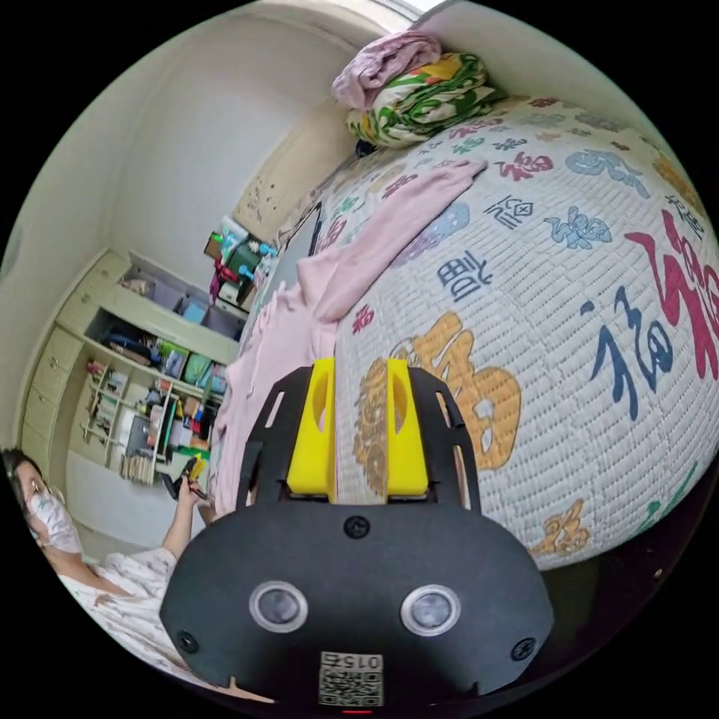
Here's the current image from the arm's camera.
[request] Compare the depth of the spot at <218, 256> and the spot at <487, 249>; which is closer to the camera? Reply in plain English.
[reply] The spot at <487, 249> is nearer.
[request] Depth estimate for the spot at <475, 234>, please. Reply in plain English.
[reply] It's 34 centimeters away.
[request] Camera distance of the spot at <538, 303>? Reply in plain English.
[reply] 23 centimeters.
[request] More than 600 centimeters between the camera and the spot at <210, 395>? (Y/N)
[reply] N.
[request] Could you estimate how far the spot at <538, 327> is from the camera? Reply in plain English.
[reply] Looks like 22 centimeters.
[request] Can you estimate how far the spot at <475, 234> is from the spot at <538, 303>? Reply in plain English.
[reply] About 22 centimeters, straight-line.
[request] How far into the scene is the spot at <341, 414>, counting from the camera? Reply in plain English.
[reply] Close to 42 centimeters.
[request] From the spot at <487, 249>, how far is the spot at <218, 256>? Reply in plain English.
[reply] Close to 402 centimeters.
